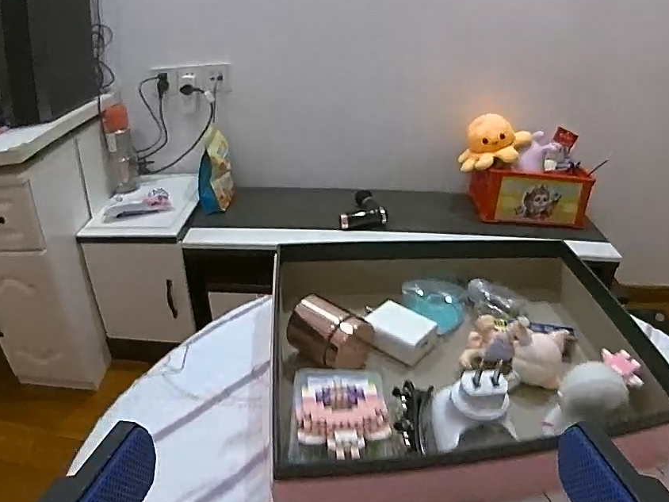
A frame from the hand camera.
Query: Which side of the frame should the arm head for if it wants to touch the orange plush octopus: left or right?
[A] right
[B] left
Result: [A]
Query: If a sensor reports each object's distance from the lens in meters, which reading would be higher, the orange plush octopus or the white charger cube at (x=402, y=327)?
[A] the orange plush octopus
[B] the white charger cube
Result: [A]
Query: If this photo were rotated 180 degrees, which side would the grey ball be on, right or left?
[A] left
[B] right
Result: [A]
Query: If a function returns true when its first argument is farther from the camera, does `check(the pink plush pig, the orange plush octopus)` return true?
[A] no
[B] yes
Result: [A]
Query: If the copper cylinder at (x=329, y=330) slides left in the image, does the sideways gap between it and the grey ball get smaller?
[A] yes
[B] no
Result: [B]
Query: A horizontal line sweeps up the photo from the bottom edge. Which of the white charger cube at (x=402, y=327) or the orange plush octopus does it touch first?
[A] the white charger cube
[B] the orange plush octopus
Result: [A]
